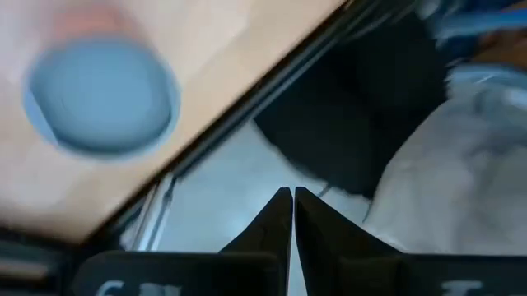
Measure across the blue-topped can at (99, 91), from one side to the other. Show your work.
Physical size: about 10.0 cm
Edges: (89, 36), (111, 156)
Size in pixels = sqrt((111 - 89)^2 + (156 - 36)^2) = 122 px
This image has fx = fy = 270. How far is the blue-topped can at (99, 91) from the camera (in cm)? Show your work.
Depth = focal length * physical size / size in pixels = 270 * 10.0 / 122 = 22.1 cm
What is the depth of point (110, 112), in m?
0.216
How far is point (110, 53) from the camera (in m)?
0.191
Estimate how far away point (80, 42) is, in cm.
17.9
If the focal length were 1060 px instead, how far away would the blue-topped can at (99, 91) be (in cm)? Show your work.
Depth = focal length * physical size / size in pixels = 1060 * 10.0 / 122 = 86.9 cm
